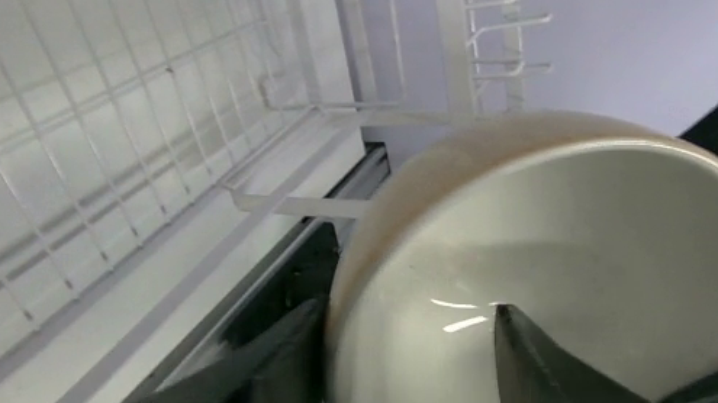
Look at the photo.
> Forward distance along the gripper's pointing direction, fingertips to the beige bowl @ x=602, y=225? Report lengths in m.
0.022 meters from the fingertips.
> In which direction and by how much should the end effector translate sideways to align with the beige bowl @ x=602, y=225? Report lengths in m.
Estimate: 0.051 meters right.
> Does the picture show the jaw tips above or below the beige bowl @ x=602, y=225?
The jaw tips appear below the beige bowl @ x=602, y=225 in the picture.
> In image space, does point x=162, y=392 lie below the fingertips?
Yes.
